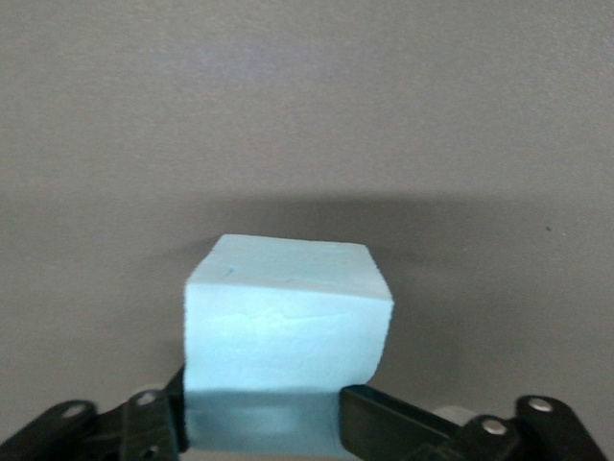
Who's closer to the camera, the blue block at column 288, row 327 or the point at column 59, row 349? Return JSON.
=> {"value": "blue block at column 288, row 327"}
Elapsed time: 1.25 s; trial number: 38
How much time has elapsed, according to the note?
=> The elapsed time is 1.25 s.
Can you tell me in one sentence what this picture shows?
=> A pale blue block sits between the two black fingers of a gripper, in front of a plain grey surface.
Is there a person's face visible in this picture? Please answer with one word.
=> No
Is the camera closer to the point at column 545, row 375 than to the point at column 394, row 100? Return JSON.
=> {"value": false}
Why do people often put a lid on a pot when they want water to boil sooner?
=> A lid traps heat and steam, so the water warms up faster.
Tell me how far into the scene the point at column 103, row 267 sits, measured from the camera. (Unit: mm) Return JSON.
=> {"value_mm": 162}
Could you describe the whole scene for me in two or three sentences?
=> A light blue, block-shaped object is between two black gripper fingers that reach in from the bottom corners. The background is a plain grey surface with a soft shadow around the object. Round metal fasteners are visible on the black gripper parts.
